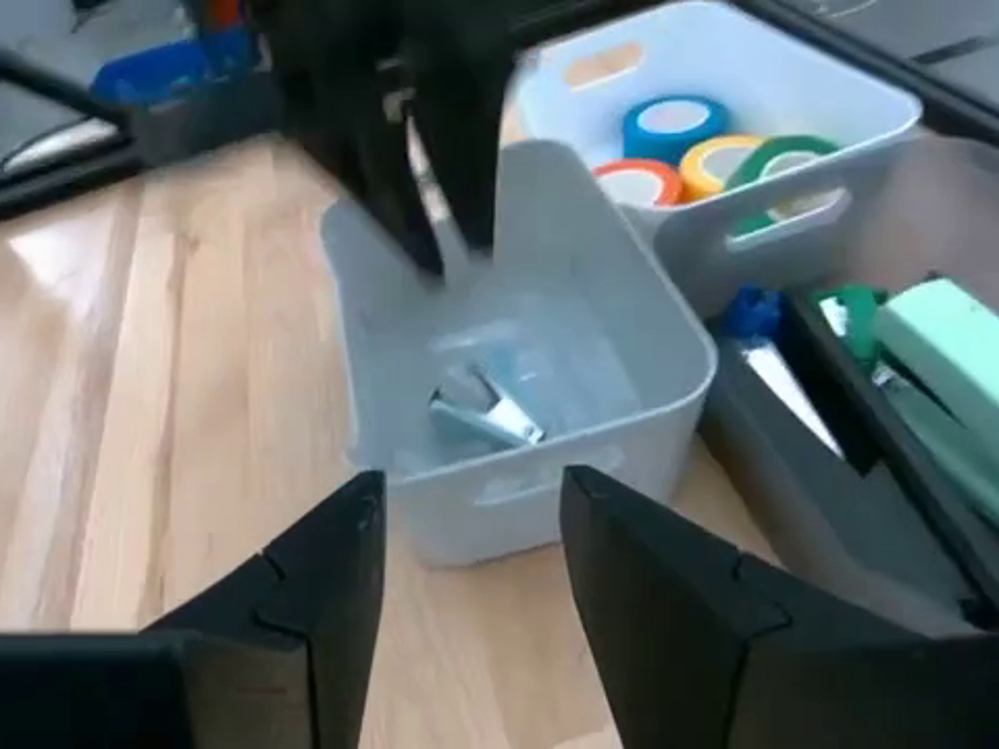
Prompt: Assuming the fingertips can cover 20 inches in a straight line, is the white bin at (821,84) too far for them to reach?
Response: no

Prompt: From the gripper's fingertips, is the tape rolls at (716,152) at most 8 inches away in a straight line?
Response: no

